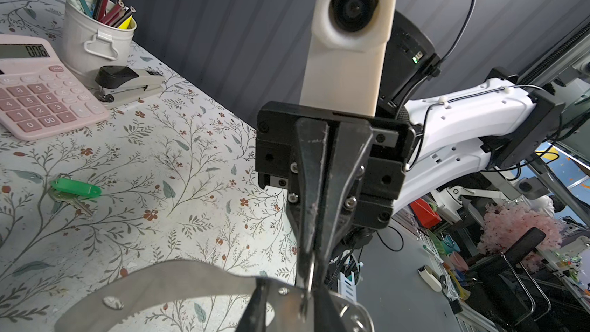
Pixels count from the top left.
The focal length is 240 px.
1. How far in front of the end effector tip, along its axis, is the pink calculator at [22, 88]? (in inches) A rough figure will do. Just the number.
11
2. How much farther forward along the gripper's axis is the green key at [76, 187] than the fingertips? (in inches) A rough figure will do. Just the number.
8
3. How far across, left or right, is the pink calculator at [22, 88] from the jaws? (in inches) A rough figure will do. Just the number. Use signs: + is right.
-14
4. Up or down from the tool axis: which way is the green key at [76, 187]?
down
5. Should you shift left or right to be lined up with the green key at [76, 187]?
left
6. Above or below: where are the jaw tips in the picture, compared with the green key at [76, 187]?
below
